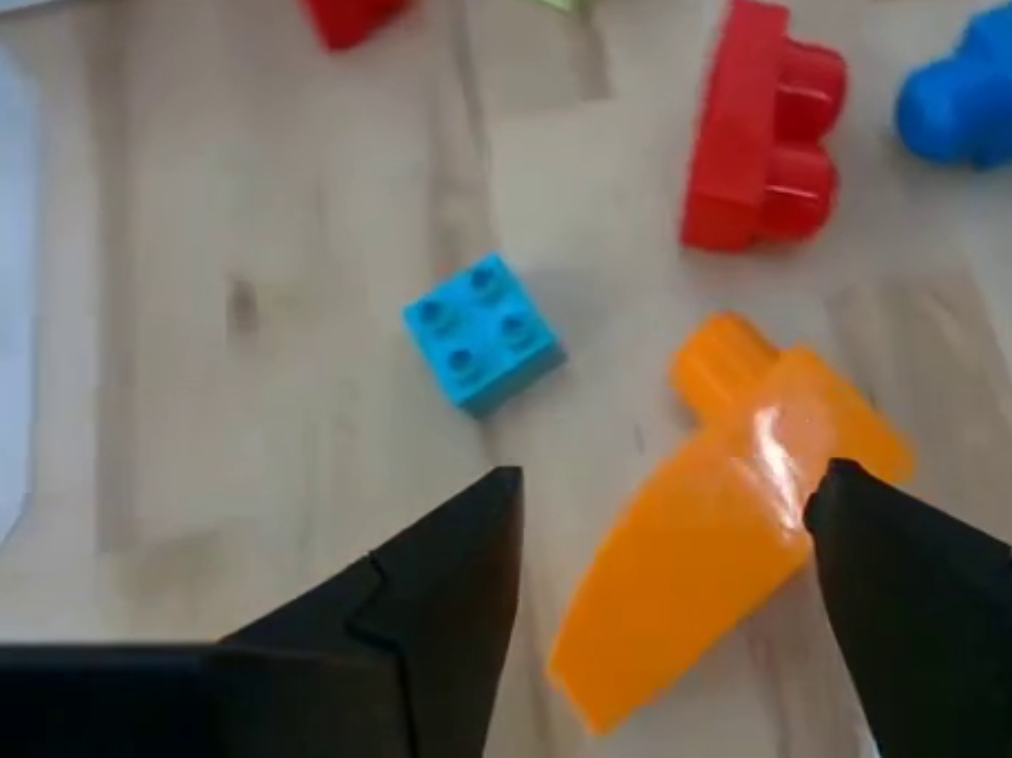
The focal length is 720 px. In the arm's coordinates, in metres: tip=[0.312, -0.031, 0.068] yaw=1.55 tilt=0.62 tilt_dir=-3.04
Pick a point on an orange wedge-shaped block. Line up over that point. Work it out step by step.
Orange wedge-shaped block: pixel (739, 504)
Spot straight below the gripper: (669, 515)
Gap right in the image: about 0.016 m
Gap up in the image: about 0.001 m
Image right, in the arm's axes = (cos(yaw), sin(yaw)) = (cos(1.55), sin(1.55)) = (0.021, 1.000)
Image up, in the arm's axes = (-sin(yaw), cos(yaw)) = (-1.000, 0.021)
Move = gap right * image right + gap up * image up = 0.016 * (0.021, 1.000) + 0.001 * (-1.000, 0.021) = (-0.001, 0.016) m
Target = tip + move = (0.312, -0.031) + (-0.001, 0.016) = (0.311, -0.015) m
Distance to move = sqrt((-0.001)^2 + 0.016^2) = 0.016 m
Already lined up (within 0.02 m)? 0.016 < 0.02, so yes
